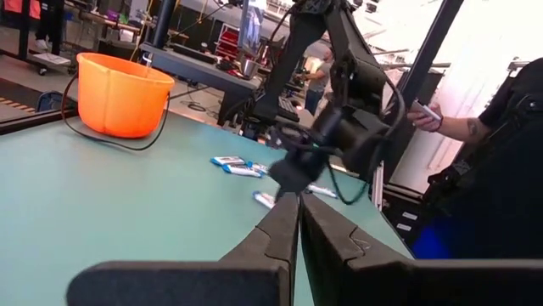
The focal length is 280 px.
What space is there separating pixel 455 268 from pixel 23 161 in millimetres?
528

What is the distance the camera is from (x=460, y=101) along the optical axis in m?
3.237

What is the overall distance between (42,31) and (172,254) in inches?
225.71

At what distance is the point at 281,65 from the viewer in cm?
64.4

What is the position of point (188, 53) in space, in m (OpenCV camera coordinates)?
(-0.400, -0.476, 1.286)

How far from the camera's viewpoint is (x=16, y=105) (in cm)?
280.5

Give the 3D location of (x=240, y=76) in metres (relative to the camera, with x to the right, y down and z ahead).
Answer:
(-0.155, -0.364, 1.274)

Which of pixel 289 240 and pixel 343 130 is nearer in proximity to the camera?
pixel 289 240

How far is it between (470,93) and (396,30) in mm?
2093

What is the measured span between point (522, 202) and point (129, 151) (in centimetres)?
94.2

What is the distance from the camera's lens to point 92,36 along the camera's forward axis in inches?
183.70

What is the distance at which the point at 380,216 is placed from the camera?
689 millimetres

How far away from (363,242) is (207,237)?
0.352m

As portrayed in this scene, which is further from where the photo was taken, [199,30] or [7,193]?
[199,30]

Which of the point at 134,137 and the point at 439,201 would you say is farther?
the point at 439,201

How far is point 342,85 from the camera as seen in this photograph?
0.394 m

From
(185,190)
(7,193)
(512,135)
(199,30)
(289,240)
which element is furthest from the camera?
(199,30)

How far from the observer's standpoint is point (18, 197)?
0.328 m

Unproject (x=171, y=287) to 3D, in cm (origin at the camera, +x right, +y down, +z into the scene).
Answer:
(-1.3, 1.7, 3.5)

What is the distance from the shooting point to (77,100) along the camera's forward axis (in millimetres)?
585

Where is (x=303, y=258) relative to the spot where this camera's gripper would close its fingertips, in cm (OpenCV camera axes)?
(3.1, 12.4, 27.0)

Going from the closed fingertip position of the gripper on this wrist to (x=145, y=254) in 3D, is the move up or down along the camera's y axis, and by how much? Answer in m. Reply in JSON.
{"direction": "down", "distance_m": 0.096}

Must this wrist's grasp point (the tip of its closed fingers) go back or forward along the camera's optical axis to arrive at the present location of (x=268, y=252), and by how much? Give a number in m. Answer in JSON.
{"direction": "back", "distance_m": 0.049}

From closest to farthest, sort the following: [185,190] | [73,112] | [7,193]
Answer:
1. [7,193]
2. [185,190]
3. [73,112]

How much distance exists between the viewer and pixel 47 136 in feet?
1.558

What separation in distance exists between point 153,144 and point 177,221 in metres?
0.262

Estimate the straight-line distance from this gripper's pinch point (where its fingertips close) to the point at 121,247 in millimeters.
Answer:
290
